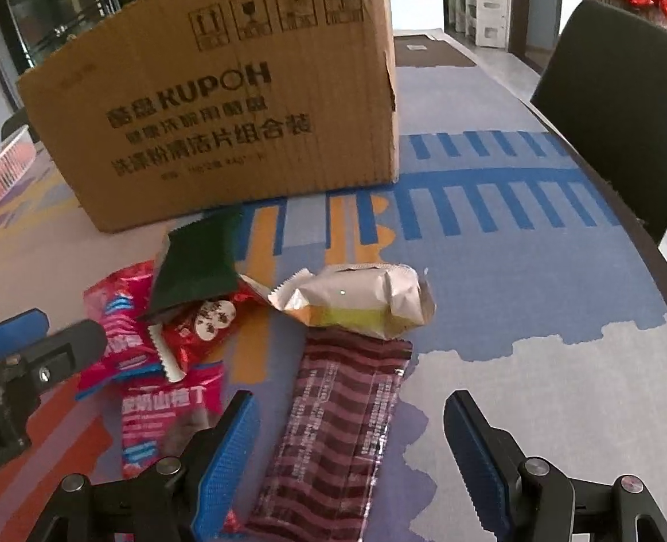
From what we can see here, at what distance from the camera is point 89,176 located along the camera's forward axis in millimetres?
196

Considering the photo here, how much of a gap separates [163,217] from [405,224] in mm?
167

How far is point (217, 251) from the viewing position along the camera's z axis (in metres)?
0.17

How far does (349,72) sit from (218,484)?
178mm

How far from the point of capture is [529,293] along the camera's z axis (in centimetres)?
15.6

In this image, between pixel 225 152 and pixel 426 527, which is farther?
pixel 225 152

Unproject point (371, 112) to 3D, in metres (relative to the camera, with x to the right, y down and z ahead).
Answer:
(0.019, -0.085, 0.175)

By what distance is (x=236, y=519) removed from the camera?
10.7 centimetres

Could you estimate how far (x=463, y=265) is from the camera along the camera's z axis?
0.17 metres

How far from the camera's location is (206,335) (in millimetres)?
151

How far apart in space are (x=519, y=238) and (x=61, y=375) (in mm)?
228

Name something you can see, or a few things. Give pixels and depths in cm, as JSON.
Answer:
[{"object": "patterned tablecloth", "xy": [548, 336], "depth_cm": 14.0}, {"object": "beige crumpled wrapper", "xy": [365, 299], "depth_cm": 13.3}, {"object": "brown cardboard box", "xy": [233, 101], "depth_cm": 16.8}]

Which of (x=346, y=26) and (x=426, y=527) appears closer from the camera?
(x=426, y=527)

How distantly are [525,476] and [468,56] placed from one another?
0.50 m

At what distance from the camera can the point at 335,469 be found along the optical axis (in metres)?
0.11

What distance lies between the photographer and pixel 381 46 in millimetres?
147

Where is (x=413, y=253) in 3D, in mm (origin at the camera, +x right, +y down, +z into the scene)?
(42, -9, 183)

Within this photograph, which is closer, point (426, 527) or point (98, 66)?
point (426, 527)
